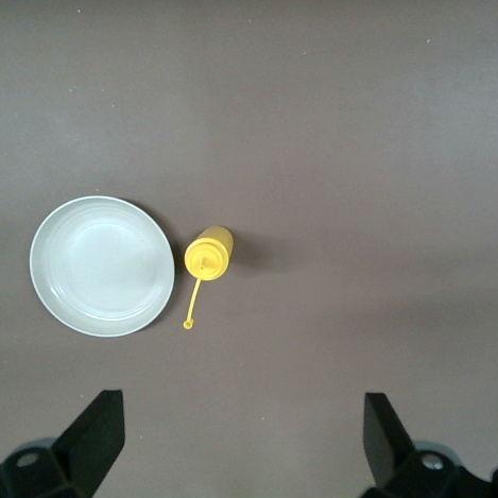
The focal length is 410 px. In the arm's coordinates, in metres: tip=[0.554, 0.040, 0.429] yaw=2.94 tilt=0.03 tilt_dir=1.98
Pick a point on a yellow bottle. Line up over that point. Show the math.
Yellow bottle: at (209, 253)
Where the gripper would land: (259, 252)
Gap right in the picture ≈ -0.050 m
Gap up in the picture ≈ 0.021 m
Picture right, in the arm's axes = (cos(yaw), sin(yaw)) = (cos(2.94), sin(2.94)) = (-0.980, 0.200)
Picture up, in the arm's axes = (-sin(yaw), cos(yaw)) = (-0.200, -0.980)
Move = gap right · picture right + gap up · picture up = -0.050 · (-0.980, 0.200) + 0.021 · (-0.200, -0.980) = (0.045, -0.031) m
Goal = tip + move = (0.554, 0.040) + (0.045, -0.031) = (0.599, 0.009) m
Distance to move = √(0.045² + (-0.031)²) = 0.055 m
Lined up before moving (within 0.02 m)? 0.055 ≥ 0.02, so no
